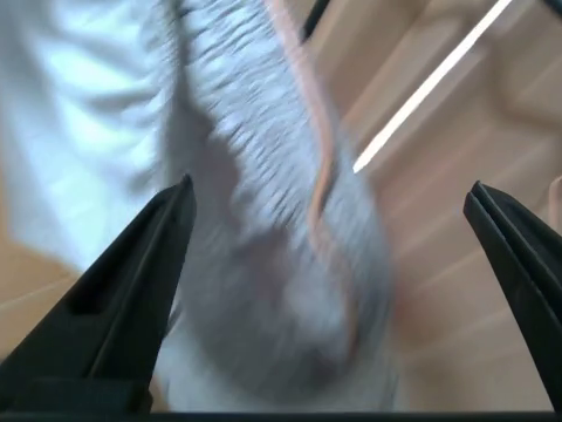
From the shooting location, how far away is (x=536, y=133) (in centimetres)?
51.6

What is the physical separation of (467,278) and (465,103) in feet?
1.171

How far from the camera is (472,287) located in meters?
0.740

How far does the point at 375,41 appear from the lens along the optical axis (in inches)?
23.67

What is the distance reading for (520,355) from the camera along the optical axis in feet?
2.370

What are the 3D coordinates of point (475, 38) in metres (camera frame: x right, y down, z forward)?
(0.274, -0.243, 0.513)

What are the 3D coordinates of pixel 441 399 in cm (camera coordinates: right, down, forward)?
(41.9, 48.8, 95.7)

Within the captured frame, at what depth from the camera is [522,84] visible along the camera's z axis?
498mm

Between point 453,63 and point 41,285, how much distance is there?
1.013 metres

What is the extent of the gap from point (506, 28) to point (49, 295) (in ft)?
3.518

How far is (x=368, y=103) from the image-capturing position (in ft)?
2.226

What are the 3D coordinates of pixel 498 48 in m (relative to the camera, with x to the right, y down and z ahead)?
(0.298, -0.222, 0.498)

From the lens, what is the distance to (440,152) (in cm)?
63.9

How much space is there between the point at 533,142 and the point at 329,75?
14.15 inches

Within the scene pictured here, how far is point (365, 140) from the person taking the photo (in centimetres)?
72.7

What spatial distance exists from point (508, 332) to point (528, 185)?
32.5 centimetres

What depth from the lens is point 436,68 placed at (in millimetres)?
571

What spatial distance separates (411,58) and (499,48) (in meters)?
0.130
